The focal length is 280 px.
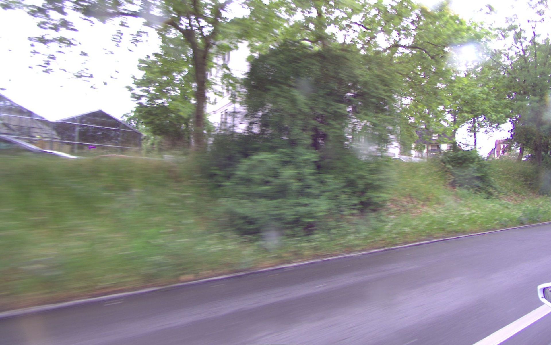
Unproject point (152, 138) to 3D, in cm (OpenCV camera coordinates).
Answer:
(-1391, -387, 3150)

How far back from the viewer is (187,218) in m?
5.70

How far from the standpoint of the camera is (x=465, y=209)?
1038 centimetres

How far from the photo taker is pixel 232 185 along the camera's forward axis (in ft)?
22.5

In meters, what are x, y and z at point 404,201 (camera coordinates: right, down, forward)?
(5.08, 1.02, 11.31)

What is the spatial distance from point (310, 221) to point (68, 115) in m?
24.0

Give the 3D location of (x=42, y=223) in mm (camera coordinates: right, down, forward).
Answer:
(-4478, 894, 5393)

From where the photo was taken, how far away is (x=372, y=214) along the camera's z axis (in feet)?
26.3

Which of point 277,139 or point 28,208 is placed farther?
point 277,139

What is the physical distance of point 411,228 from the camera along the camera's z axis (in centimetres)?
790

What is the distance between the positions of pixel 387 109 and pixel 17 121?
33.1 meters

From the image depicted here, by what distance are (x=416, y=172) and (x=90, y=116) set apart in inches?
980

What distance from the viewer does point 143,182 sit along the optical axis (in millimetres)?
7506

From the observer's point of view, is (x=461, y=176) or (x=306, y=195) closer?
(x=306, y=195)

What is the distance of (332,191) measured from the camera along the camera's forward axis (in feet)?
22.4

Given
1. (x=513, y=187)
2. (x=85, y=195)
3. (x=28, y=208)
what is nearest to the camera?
(x=28, y=208)

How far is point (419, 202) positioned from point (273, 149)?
7.38m

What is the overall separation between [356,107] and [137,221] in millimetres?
6365

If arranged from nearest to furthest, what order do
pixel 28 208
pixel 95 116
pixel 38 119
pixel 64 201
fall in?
pixel 28 208, pixel 64 201, pixel 38 119, pixel 95 116

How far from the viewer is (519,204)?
1362cm

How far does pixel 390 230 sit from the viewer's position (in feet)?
25.4

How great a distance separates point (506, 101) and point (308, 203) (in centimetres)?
2235
